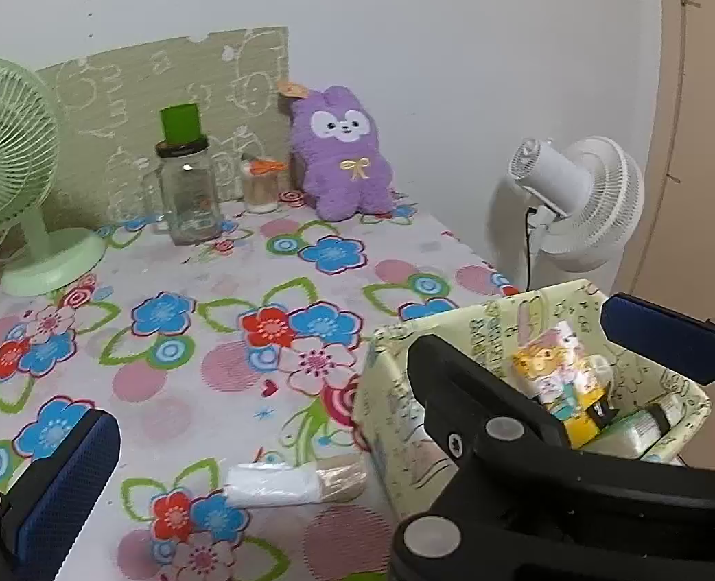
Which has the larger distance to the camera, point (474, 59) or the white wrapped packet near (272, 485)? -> point (474, 59)
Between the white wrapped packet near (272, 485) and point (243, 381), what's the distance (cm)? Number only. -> 11.9
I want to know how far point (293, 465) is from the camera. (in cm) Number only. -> 27.9
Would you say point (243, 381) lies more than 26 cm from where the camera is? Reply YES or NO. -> YES
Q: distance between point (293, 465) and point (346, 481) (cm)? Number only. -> 4.6
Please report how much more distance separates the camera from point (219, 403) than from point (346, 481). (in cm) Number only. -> 6.7
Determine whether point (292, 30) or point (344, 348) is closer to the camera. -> point (344, 348)
